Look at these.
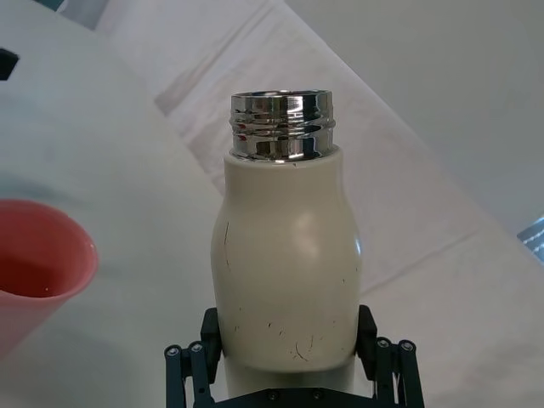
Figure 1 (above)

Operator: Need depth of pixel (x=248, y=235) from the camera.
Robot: 13.0 cm
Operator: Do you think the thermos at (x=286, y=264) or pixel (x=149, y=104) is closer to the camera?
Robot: the thermos at (x=286, y=264)
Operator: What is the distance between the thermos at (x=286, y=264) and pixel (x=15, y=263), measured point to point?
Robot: 18.3 cm
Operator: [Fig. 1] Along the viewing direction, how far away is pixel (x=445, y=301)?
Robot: 51.0 cm
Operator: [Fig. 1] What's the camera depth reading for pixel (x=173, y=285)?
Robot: 35.8 cm
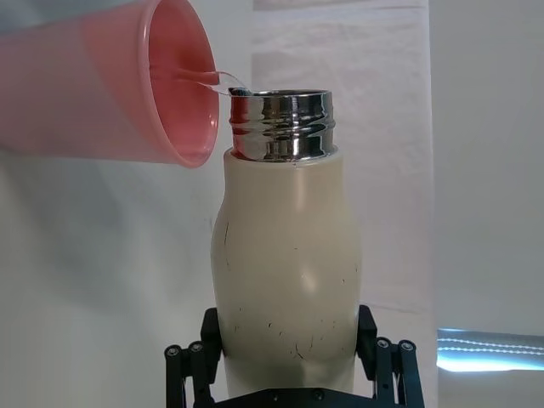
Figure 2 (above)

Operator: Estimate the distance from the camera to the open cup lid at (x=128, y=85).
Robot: 10.8 cm
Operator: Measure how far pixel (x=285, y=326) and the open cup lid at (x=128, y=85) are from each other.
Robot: 10.7 cm
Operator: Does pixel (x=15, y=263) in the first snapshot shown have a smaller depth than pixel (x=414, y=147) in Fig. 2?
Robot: yes
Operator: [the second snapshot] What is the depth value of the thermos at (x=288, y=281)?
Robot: 13.1 cm
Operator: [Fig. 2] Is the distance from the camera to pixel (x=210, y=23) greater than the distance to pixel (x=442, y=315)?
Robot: no
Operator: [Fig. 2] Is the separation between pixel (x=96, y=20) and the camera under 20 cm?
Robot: yes
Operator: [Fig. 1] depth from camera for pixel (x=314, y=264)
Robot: 12.9 cm
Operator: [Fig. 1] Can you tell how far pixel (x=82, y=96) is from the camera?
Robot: 48.8 cm
